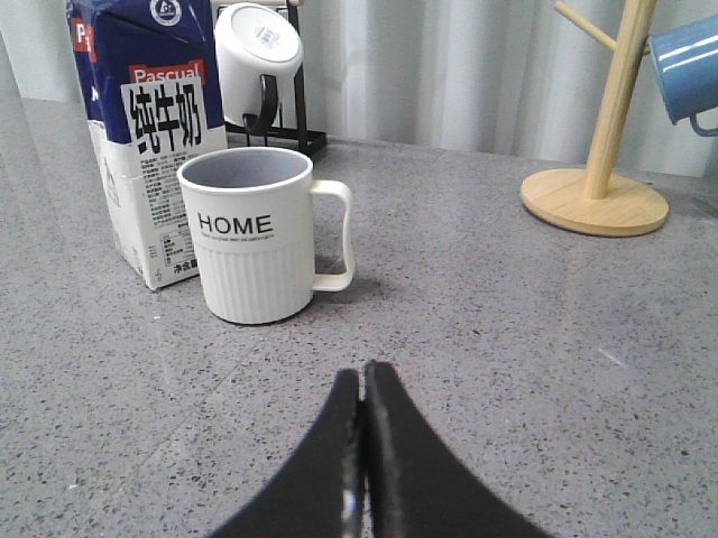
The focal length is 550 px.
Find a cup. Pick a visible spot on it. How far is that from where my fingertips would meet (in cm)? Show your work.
Where the fingertips would meet: at (369, 407), depth ≈ 11.7 cm
Cup: at (248, 195), depth ≈ 31.3 cm
Ahead = object depth − fingertip depth = 31.3 − 11.7 = 19.6 cm
Right of the fingertips ≈ -6.4 cm
Down from the fingertips ≈ -6.6 cm
Distance = √(ahead² + right² + down²) = √(19.6² + (-6.4)² + (-6.6)²) = 21.6 cm
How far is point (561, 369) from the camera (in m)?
0.325
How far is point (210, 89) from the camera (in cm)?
36.7
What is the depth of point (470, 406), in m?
0.298
